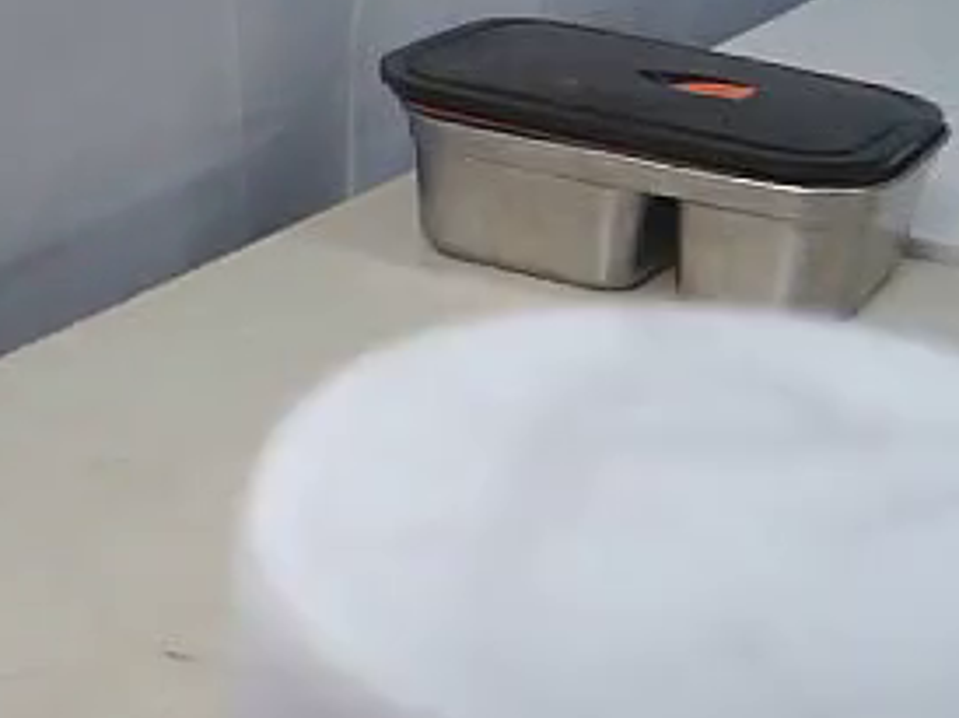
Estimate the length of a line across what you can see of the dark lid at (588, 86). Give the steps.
Actual size: about 23.6 cm
Opposite edges: (400, 50), (929, 153)
Apparent size = sqrt((929 - 400)^2 + (153 - 50)^2) = 539 px
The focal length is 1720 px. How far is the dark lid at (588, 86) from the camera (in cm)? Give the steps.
Distance from the camera = focal length * actual size / apparent size = 1720 * 23.6 / 539 = 75.3 cm
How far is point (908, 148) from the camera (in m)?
0.701
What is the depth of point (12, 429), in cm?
60.2
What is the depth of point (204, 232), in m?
0.827
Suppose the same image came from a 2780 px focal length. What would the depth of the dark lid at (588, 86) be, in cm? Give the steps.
Distance from the camera = focal length * actual size / apparent size = 2780 * 23.6 / 539 = 121.7 cm
